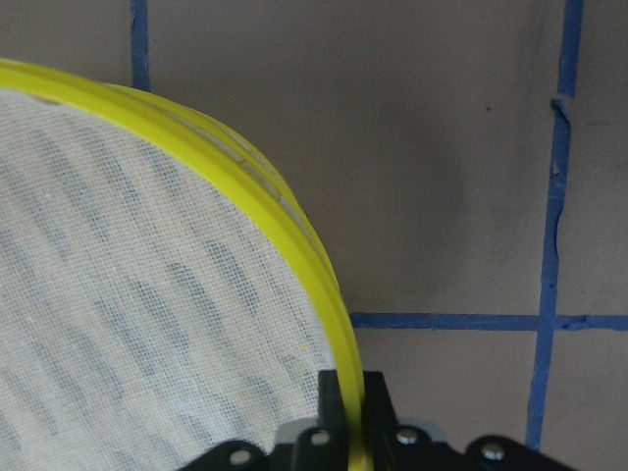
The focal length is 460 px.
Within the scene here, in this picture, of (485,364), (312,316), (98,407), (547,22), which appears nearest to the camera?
(312,316)

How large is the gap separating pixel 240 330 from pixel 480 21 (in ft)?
0.693

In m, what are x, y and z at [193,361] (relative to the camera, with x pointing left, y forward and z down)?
(0.046, 0.172, 0.047)

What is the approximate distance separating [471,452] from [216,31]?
242 millimetres

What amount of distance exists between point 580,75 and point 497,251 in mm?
109

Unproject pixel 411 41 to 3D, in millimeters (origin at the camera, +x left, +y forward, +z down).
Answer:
(-53, 254, -108)

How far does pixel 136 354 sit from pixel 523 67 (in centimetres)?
24.5

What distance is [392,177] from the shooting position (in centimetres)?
26.7

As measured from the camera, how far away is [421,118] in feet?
0.856

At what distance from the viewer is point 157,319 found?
0.170 m

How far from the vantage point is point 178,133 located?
109 millimetres

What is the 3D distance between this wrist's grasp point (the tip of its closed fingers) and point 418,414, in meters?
0.151

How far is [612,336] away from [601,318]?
0.014 meters

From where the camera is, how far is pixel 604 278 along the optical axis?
0.273 metres

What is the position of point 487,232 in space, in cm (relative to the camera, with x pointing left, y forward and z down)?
(-10.1, 27.0, -0.2)

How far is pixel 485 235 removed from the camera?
27.0 centimetres

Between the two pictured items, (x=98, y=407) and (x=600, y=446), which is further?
(x=600, y=446)

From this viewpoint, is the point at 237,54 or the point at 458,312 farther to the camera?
the point at 458,312

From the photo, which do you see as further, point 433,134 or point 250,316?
point 433,134

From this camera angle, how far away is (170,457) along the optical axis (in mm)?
178

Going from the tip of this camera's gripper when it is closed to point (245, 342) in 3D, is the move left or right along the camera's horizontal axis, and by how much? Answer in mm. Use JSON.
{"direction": "left", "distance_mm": 37}

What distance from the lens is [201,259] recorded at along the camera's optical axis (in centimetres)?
16.1

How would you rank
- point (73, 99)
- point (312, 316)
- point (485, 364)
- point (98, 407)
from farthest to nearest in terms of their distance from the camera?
point (485, 364)
point (98, 407)
point (312, 316)
point (73, 99)

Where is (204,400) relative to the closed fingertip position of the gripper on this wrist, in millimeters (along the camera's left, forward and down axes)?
(54, 13, 5)

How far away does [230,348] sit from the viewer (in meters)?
0.169

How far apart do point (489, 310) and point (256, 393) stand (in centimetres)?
16.8

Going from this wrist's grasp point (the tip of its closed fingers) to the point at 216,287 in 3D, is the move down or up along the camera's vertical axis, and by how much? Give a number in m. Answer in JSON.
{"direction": "up", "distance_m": 0.039}
